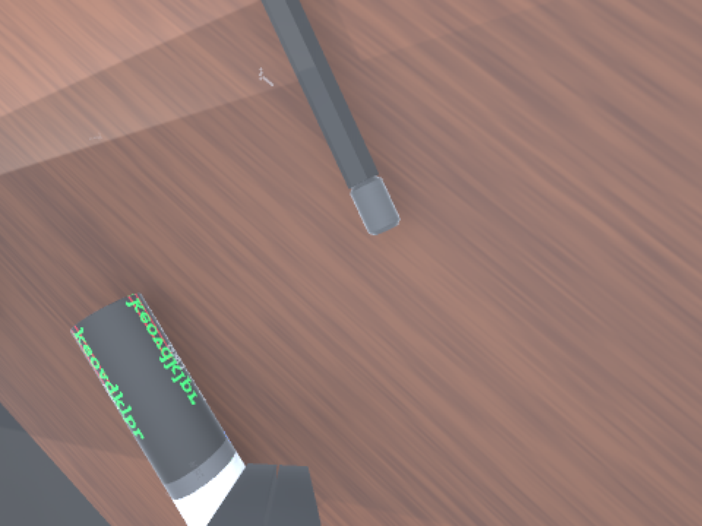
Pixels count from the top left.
Input: Find the distance between the point at x=145, y=225 and the camera. Measure in inches. Leave out the unit.
Output: 4.6
Input: Judging from the image, how far is the point at x=145, y=225 from the battery @ x=161, y=405, in inches? Leave out the unit.
Output: 2.0
Input: What is the distance between the camera and the point at x=192, y=152, in inches? Leave out the unit.
Output: 4.2
Input: Can you tell how far the battery @ x=161, y=405 is from the camera, in inches? Leave out the unit.
Output: 4.3
Input: Give me the depth of the point at x=492, y=349. Measure in inches. Leave out the unit.
Output: 3.8
Input: What's the range from the camera to the point at x=185, y=219, in inches? Leave out the unit.
Output: 4.4
